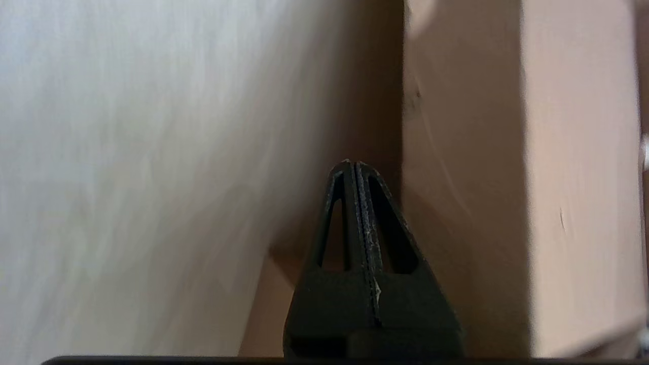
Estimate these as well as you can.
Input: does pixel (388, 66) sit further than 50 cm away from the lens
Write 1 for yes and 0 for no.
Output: 0
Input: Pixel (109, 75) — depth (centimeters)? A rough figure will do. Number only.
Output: 15
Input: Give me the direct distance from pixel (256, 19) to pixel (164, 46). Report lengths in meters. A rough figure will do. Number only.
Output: 0.05
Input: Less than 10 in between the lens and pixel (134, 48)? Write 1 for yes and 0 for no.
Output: 1
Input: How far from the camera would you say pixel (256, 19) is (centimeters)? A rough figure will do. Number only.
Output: 17
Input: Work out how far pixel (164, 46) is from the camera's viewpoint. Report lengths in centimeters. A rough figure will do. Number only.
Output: 16
